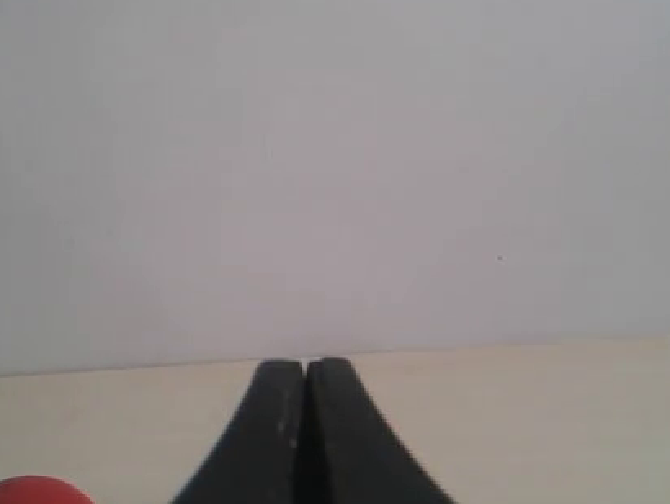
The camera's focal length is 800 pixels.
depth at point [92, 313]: 72.4 cm
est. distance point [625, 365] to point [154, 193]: 40.8 cm
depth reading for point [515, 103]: 64.1 cm
